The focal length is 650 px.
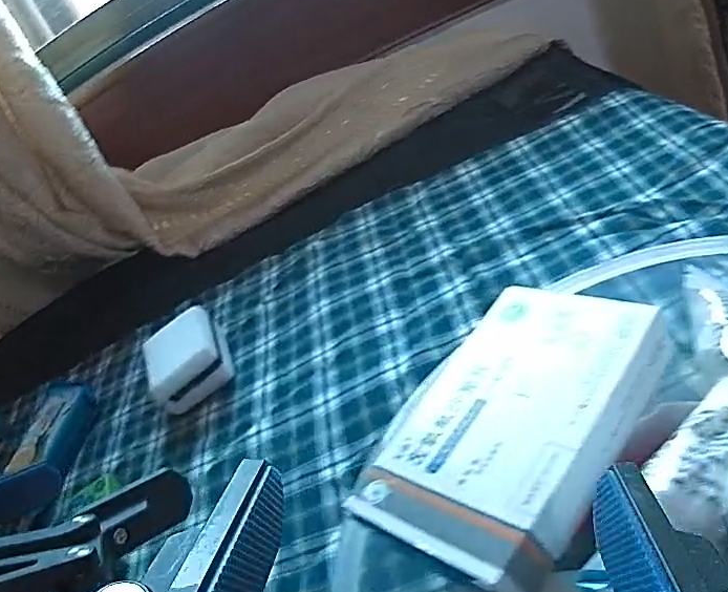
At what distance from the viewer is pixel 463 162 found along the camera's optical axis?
0.44 m

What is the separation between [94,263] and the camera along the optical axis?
0.60 m

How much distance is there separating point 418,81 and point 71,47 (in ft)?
1.27

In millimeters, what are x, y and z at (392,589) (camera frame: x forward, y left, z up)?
(217, -9, -106)

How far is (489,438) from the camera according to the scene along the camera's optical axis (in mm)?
186

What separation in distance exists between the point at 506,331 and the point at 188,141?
0.43 metres

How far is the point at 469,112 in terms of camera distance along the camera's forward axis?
1.651ft

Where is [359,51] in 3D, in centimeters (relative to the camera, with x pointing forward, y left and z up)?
(56.2, 0.8, 22.2)

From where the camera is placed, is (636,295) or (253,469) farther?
(636,295)

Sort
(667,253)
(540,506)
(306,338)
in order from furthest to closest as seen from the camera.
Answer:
1. (306,338)
2. (667,253)
3. (540,506)

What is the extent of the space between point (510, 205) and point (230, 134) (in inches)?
10.34

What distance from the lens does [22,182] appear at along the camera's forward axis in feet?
1.49

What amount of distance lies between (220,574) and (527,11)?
0.61m

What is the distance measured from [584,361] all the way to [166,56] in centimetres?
47.8

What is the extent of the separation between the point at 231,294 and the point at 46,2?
1.512ft

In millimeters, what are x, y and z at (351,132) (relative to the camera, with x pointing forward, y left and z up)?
(528, 11, 135)

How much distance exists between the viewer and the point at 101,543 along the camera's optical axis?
153 millimetres

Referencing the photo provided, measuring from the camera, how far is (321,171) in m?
0.52

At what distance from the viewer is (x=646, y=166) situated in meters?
0.34

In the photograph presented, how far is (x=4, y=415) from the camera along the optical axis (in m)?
0.50

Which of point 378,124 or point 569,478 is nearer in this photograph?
point 569,478

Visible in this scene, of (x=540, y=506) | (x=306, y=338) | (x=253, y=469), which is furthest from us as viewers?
(x=306, y=338)
